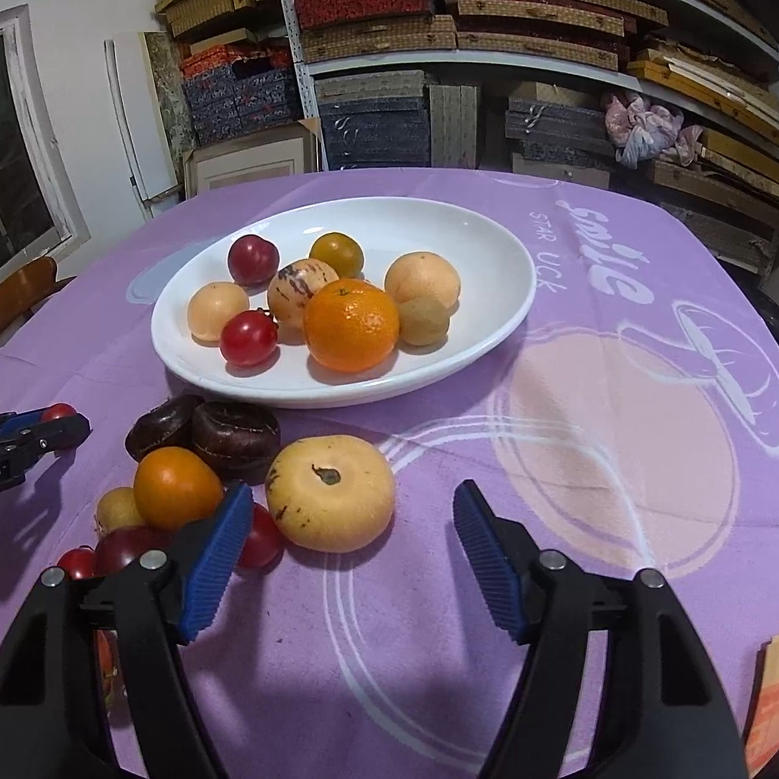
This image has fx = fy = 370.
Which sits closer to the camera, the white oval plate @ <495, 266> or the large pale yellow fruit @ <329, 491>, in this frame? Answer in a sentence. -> Of the two, the white oval plate @ <495, 266> and the large pale yellow fruit @ <329, 491>, the one nearest the camera is the large pale yellow fruit.
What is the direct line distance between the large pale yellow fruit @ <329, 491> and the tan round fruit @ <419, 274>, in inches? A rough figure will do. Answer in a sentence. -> A string stretched from the large pale yellow fruit @ <329, 491> to the tan round fruit @ <419, 274> would measure 5 inches.
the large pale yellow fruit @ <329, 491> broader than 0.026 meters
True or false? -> True.
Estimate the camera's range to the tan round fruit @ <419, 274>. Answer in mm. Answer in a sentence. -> Measured from the camera, the tan round fruit @ <419, 274> is 200 millimeters away.
